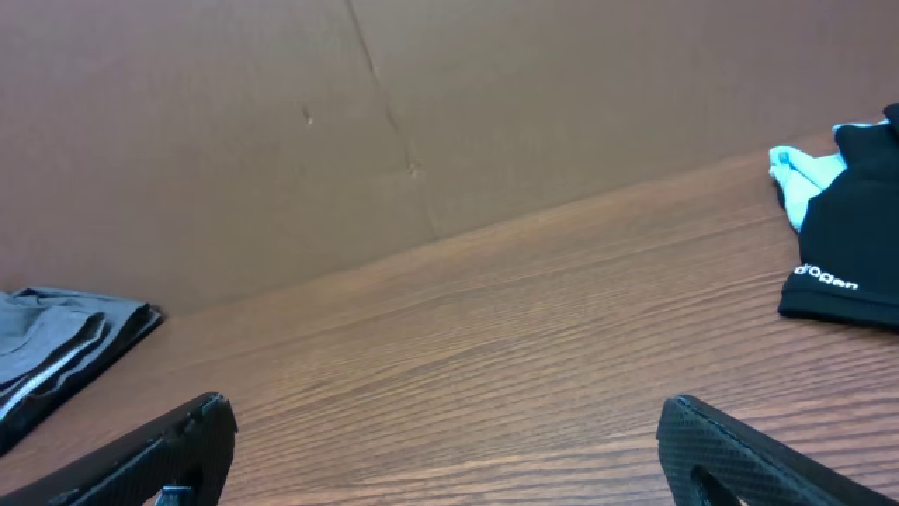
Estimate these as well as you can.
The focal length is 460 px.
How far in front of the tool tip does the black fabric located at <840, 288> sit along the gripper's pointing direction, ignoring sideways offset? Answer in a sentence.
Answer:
Projected onto the approach axis, the distance from the fingertips to the black fabric located at <840, 288> comes to 7.6 inches.
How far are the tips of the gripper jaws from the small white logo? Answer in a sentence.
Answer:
The small white logo sits 13.3 inches from the gripper's fingertips.
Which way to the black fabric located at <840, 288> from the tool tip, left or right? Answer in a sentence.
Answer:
To reach the black fabric located at <840, 288>, the hand has to go right.
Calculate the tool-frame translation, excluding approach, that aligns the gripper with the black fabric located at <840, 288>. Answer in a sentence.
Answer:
The sideways and vertical offset from the gripper's axis to the black fabric located at <840, 288> is 10.3 inches to the right and 3.0 inches down.
